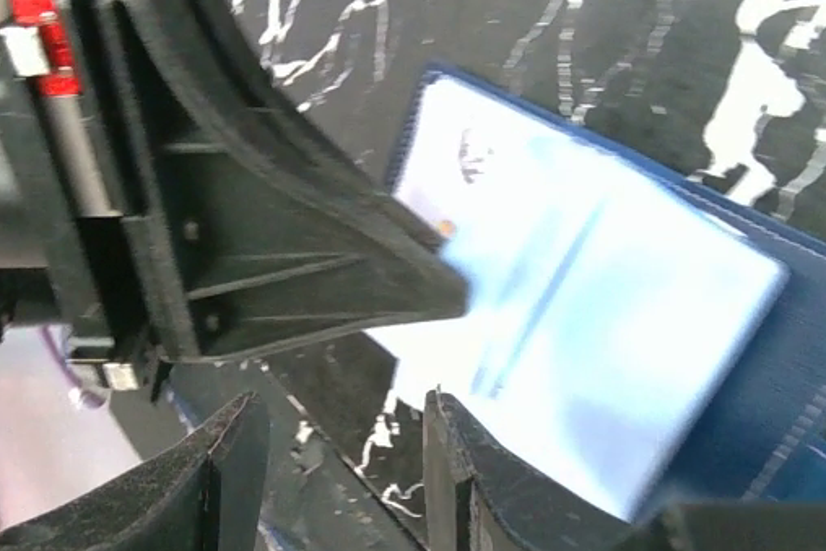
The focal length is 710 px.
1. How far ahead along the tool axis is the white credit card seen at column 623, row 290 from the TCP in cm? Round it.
4 centimeters
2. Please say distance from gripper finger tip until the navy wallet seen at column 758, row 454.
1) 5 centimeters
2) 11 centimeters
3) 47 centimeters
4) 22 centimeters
2
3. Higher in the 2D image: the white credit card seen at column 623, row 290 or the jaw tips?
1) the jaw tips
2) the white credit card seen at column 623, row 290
2
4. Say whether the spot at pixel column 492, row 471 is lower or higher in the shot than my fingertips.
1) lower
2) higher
1
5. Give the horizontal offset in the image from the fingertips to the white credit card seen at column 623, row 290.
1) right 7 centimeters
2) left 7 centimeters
1
